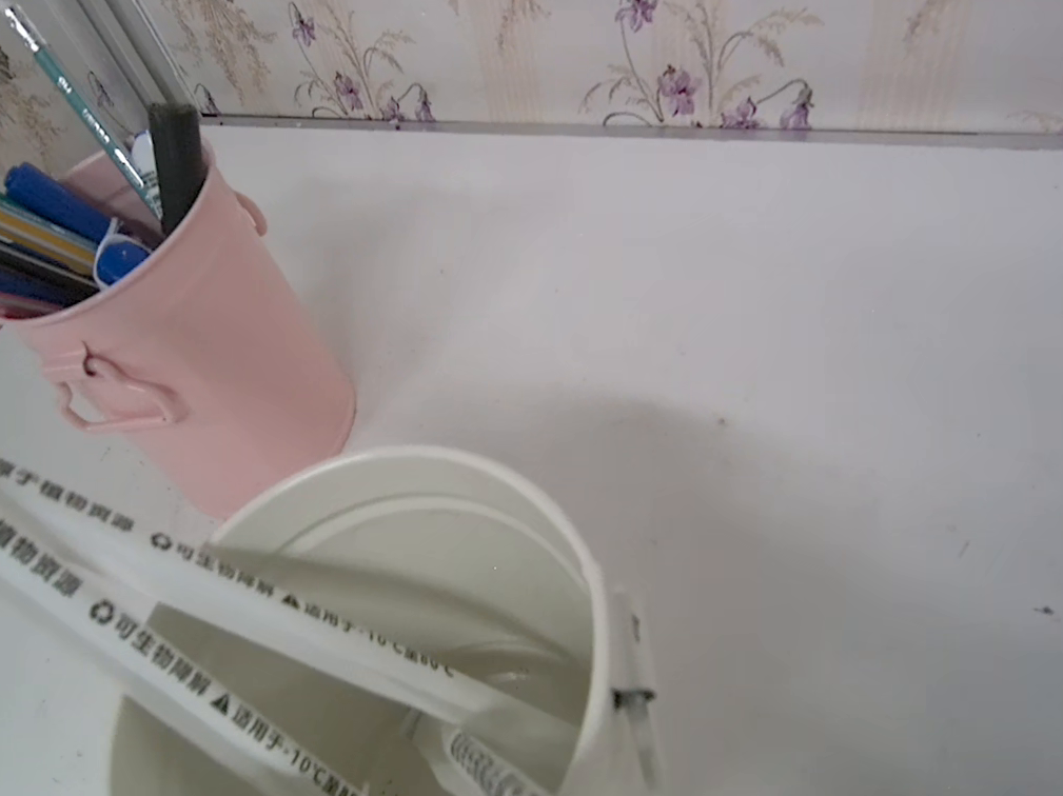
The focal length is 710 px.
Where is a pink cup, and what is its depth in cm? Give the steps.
Pixel: (191, 352)
Edges: (114, 432), (294, 293)
Size in pixels = sqrt((294 - 114)^2 + (432 - 293)^2) = 227 px
Physical size: about 8.4 cm
Distance = focal length * physical size / size in pixels = 710 * 8.4 / 227 = 26.3 cm
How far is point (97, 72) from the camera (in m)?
0.551
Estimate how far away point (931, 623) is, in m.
0.209
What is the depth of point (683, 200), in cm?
33.6
